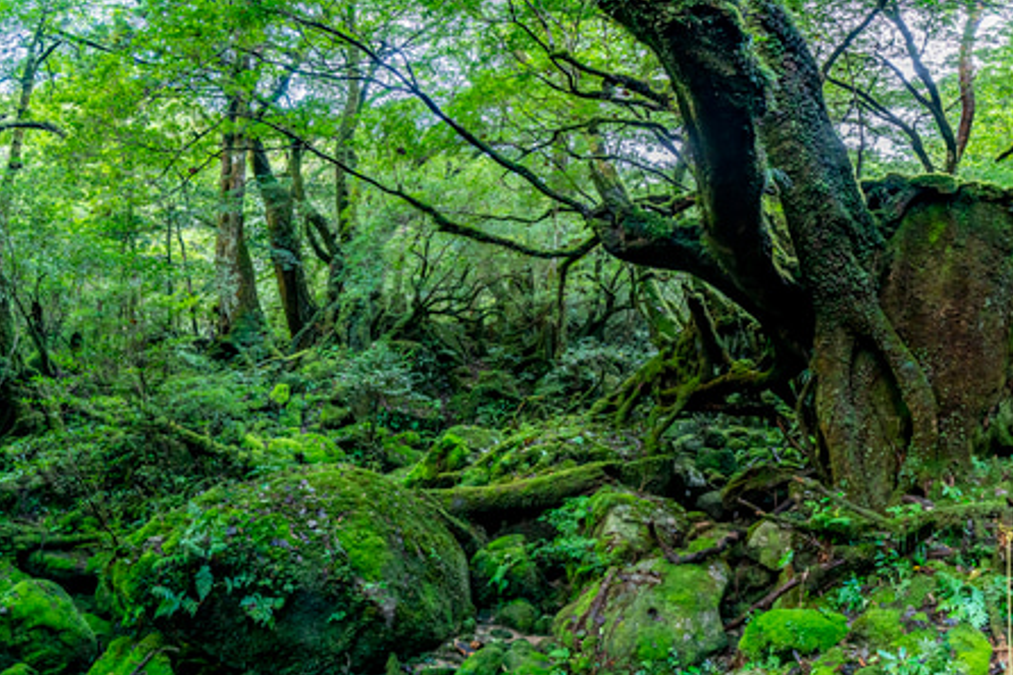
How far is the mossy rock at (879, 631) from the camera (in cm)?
446.1
